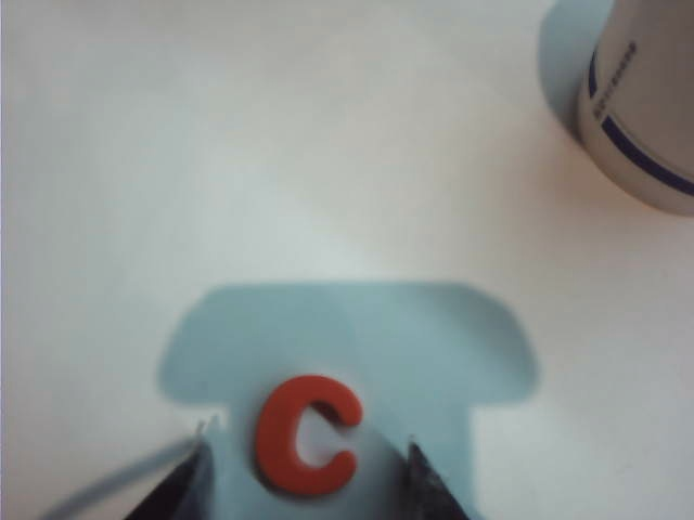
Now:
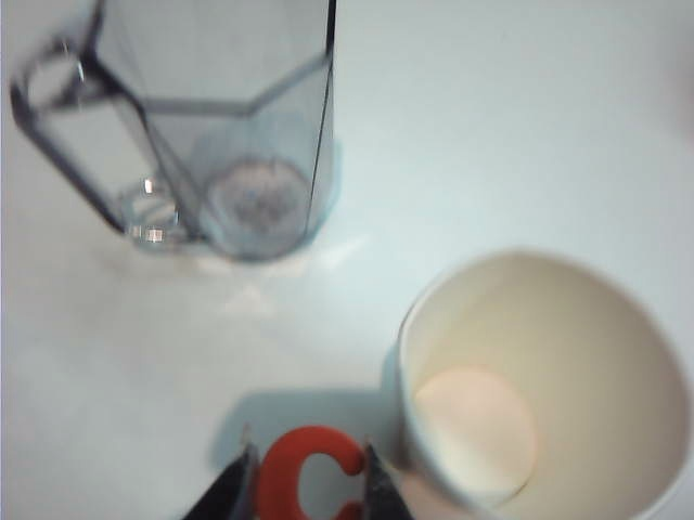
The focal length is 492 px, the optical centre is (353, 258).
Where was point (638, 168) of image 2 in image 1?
out of view
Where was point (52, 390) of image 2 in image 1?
[53, 53]
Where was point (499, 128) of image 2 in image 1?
out of view
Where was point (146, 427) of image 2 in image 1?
[184, 102]
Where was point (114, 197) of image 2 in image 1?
out of view
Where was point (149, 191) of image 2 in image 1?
out of view
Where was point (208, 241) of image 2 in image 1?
out of view
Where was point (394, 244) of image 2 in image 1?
out of view
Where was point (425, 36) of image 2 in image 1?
out of view
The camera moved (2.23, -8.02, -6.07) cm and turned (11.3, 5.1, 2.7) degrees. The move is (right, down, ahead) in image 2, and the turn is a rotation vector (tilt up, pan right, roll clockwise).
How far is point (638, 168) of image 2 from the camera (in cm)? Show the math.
Same point in image 1: out of view, so can't triangulate
Depth ≈ 25.7 cm
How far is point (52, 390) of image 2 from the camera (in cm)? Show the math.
Same point in image 1: (53, 53)
Lens distortion: small
With the camera's turn undone = (53, 53) rotated by (-11.3, -5.1, -2.7) degrees = (2, 166)
Disparity in y = 166 − 390 = -224 px
Pixels from centre = 166 − 258 = -92 px
Depth = (focal length × move down − pixels from centre × move ahead) / disparity = (492 × (-8.02) − (-92) × (-6.07)) / (-224) = (-3945.84 − 558.44) / (-224) = -4504.28 / (-224) = 20.1 cm
